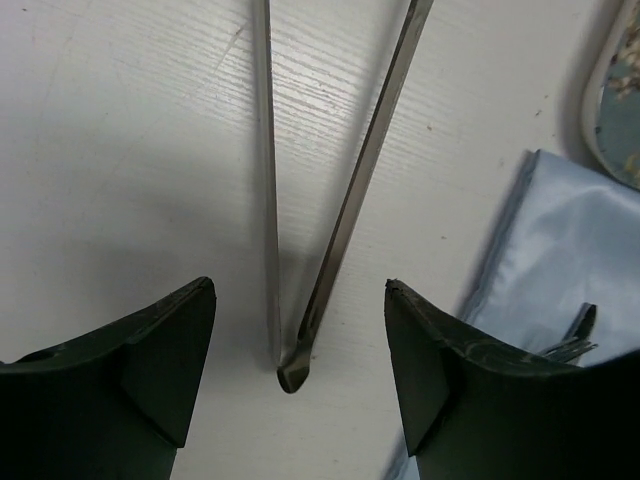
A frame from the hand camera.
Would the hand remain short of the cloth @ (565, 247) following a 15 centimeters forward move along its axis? No.
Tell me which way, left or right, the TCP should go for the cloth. Right.
